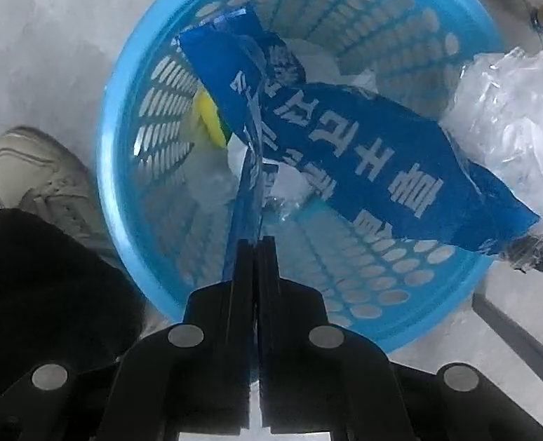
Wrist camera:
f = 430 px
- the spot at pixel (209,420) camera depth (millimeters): 73
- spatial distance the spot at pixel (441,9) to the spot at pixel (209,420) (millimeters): 260
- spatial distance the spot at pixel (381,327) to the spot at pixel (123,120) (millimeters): 207
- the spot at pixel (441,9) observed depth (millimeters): 233
